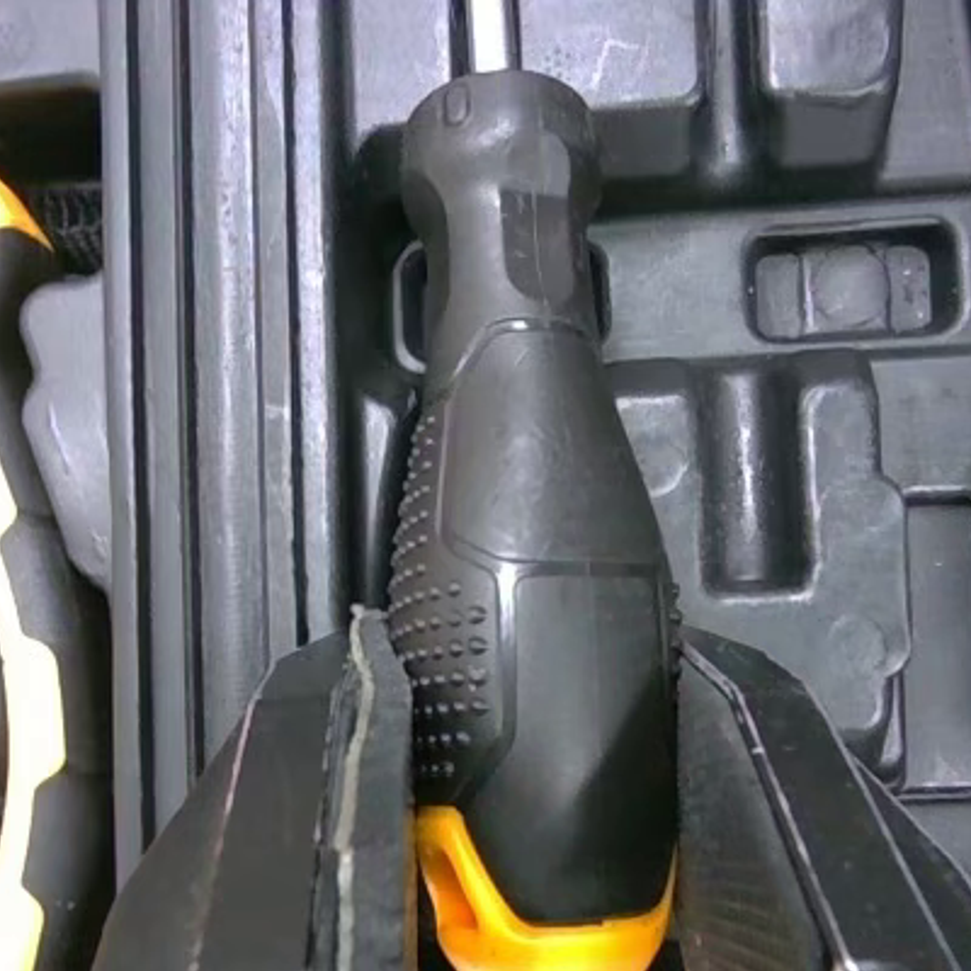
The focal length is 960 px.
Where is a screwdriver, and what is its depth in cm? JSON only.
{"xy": [530, 588], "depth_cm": 8.4}
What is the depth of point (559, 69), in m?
0.10
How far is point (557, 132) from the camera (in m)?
0.10
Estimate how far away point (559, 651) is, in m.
0.08
